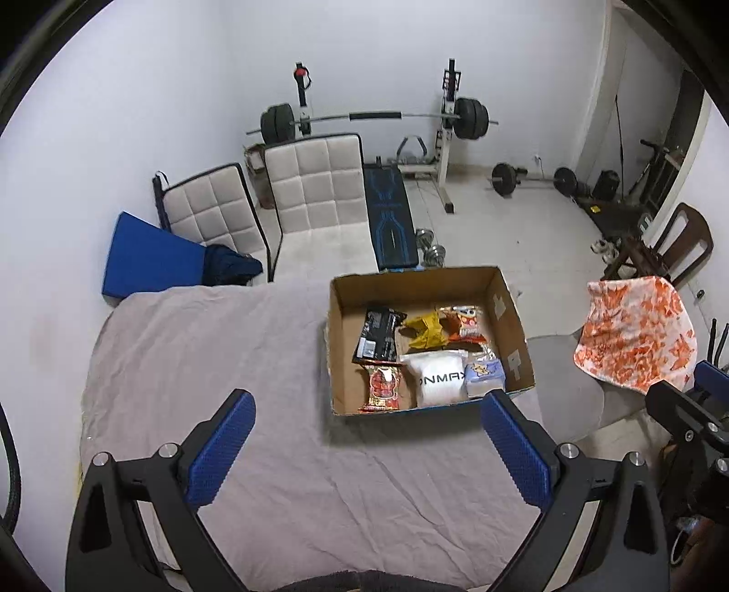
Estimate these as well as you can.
[request] Is the gap between the camera and the box @ (512, 329) smaller than 3 feet? Answer in JSON.
[reply] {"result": true}
[request] i need the depth for the bench @ (389, 219)
In feet, please. Answer in JSON.
[reply] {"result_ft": 5.4}
[request] Tell me the distance from the camera to the barbell @ (374, 117). In feet, please. Answer in JSON.
[reply] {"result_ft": 5.0}
[request] The white pack @ (439, 379) or the spot at pixel (181, 251): which one is nearer the camera? Answer in JSON.
[reply] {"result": "white pack @ (439, 379)"}
[request] I want the one farther from the camera, the spot at pixel (410, 154) or the spot at pixel (458, 256). Answer in JSON.
[reply] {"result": "spot at pixel (410, 154)"}
[request] Along the viewing direction, how far away is the spot at pixel (423, 323) in feet? Answer in JSON.
[reply] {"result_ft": 1.7}
[request] From this vantage point, how far off is the spot at pixel (553, 297) in feet? Answer in JSON.
[reply] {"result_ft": 4.9}
